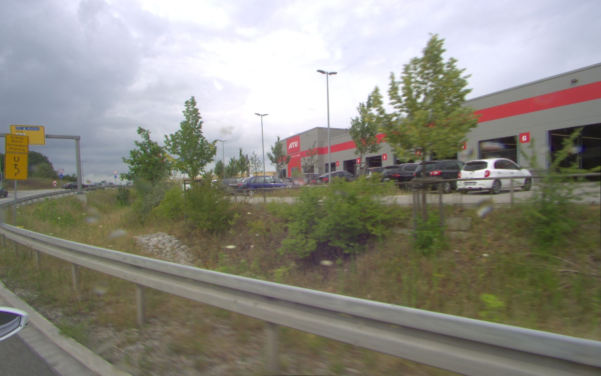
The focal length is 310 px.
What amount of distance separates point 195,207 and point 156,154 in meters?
10.9

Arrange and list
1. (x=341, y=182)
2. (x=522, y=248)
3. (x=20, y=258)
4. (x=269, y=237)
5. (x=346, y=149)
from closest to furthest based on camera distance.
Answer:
(x=20, y=258) < (x=522, y=248) < (x=341, y=182) < (x=269, y=237) < (x=346, y=149)

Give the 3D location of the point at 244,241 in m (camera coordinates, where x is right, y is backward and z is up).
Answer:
(-2.20, -11.92, -1.78)

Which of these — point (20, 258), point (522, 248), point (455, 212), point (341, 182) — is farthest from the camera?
point (341, 182)

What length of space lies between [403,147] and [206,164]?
28.1ft

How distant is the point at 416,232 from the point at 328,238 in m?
2.40

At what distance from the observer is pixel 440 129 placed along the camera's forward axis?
6.90 m

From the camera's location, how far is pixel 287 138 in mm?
58134

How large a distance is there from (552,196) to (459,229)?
7.33 ft

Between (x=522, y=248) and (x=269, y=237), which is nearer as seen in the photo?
(x=522, y=248)

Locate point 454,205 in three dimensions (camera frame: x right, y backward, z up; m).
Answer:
(4.66, -9.30, -0.33)

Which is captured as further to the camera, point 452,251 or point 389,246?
point 389,246

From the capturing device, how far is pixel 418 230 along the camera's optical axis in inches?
330

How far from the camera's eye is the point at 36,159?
11289 millimetres

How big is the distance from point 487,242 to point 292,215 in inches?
227

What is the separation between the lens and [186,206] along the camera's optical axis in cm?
1256

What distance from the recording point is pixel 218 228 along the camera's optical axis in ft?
41.3

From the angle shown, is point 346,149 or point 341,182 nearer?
point 341,182

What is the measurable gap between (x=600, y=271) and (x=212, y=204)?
11.5m

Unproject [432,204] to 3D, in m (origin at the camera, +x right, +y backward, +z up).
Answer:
(4.02, -9.42, -0.32)

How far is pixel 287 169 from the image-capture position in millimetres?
58884

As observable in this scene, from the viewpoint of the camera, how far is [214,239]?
12.2m

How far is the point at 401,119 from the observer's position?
809cm
